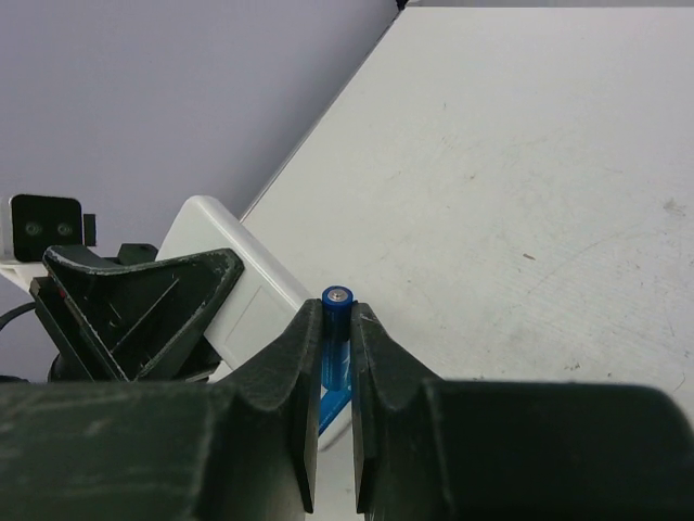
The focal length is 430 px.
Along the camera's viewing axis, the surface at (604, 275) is 37.9 cm out.
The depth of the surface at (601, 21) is 52.3 cm.
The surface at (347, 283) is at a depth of 49.9 cm.
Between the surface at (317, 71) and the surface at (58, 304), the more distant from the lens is the surface at (317, 71).
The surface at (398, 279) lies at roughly 47.2 cm from the camera.
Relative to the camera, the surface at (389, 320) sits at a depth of 45.2 cm.
